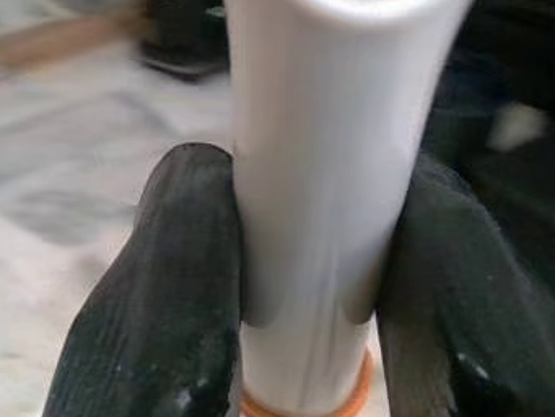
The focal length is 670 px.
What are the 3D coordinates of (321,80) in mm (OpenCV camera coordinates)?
(4, -12, 62)

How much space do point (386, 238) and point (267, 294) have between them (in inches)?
0.66

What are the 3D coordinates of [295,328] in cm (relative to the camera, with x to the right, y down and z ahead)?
(0.2, 1.6, 9.0)

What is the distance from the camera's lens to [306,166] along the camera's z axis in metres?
0.070

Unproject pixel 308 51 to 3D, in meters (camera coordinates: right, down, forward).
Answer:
(0.003, -0.014, 0.060)

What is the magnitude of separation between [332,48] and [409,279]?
0.094ft

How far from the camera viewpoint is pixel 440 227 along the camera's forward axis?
7.5cm

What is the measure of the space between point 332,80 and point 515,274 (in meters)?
0.027

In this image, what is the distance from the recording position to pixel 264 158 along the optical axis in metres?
0.072

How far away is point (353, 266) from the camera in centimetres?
8.2

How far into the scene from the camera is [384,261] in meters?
0.086

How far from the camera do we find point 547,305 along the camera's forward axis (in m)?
0.067

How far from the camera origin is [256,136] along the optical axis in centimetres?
7.1

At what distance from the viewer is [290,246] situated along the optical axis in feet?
0.257

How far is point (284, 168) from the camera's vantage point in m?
0.071
